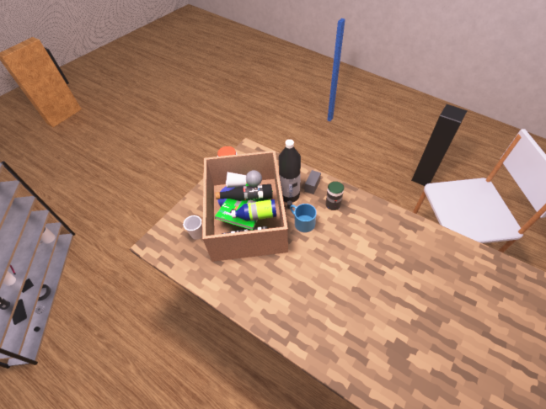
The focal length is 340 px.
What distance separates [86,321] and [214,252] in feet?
4.519

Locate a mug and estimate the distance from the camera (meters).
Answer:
(304,215), 1.416 meters

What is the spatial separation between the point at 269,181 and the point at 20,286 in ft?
5.142

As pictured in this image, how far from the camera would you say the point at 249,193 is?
136.4 centimetres

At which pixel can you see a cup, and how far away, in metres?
(235,180), 1.370 metres

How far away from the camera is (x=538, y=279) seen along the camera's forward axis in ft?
3.938

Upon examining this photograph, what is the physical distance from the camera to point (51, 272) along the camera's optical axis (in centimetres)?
229.7

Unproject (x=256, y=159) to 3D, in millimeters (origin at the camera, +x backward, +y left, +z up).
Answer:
(-1440, 70, 194)

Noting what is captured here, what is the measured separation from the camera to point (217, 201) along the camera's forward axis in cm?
148.5

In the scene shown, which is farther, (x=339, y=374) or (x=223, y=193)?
(x=223, y=193)

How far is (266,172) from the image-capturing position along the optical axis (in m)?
1.513

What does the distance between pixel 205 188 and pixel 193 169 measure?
1.602 m

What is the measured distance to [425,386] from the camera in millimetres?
1011

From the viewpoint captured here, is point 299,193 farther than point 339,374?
Yes

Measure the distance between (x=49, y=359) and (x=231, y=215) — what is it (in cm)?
156.1

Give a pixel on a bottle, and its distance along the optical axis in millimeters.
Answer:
[256,210], 1271 millimeters

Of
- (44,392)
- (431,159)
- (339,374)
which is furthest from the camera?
(431,159)

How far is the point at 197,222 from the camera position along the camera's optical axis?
1366mm

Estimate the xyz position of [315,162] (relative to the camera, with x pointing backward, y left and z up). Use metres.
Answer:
(-2.830, -0.359, 0.355)

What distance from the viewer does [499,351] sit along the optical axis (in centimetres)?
106.1
